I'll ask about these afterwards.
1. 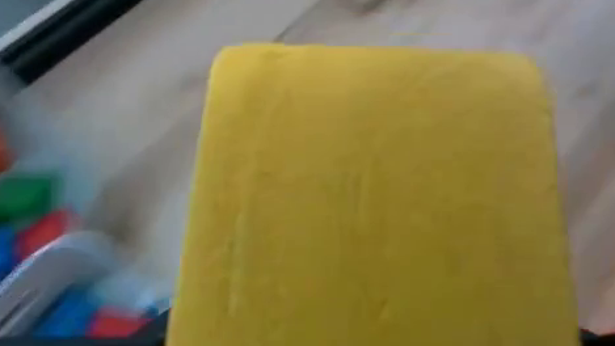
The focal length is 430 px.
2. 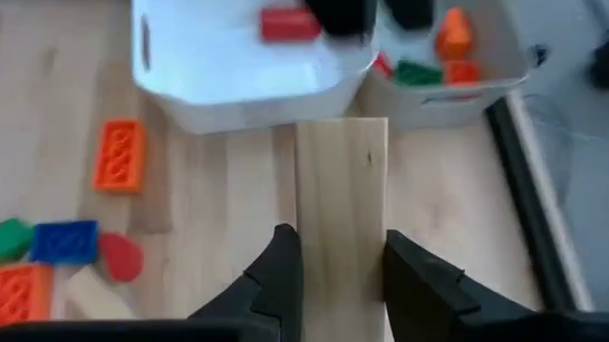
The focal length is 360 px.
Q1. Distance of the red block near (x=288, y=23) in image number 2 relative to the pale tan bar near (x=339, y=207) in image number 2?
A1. 12.7 in

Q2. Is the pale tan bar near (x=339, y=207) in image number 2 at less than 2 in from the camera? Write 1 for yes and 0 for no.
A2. 0

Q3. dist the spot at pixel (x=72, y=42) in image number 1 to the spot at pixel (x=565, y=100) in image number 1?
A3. 15.1 in

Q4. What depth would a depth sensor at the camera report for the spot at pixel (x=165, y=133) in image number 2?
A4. 13.8 in

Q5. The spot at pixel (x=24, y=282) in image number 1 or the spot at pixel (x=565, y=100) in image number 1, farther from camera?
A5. the spot at pixel (x=565, y=100) in image number 1

